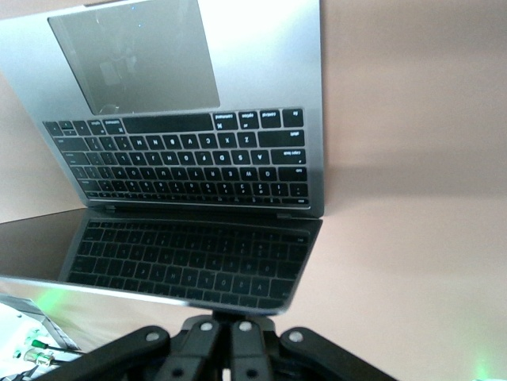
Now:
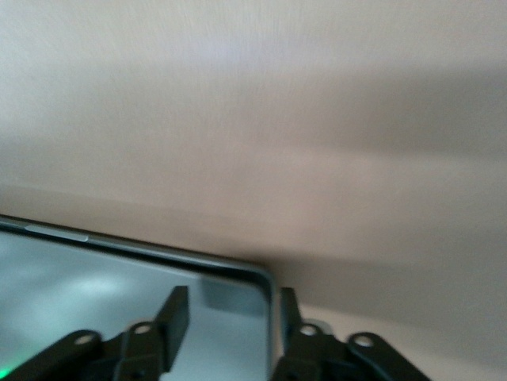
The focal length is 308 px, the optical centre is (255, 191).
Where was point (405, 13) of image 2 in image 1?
out of view
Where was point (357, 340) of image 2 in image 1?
on the gripper
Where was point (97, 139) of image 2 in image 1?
out of view
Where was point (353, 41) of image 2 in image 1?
out of view
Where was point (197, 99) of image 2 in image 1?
out of view
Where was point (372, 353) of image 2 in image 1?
on the gripper
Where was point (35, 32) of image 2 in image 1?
out of view
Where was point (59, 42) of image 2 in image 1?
out of view
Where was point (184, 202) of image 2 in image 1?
out of view
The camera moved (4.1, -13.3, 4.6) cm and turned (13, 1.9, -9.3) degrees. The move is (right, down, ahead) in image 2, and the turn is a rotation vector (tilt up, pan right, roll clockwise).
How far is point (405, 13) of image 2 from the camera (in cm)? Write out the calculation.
Match in image 1: out of view, so can't triangulate
Depth ~ 11.7 cm
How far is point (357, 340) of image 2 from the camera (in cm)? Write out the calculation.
Match in image 1: it moves with the camera, so can't triangulate
Depth ~ 10.6 cm
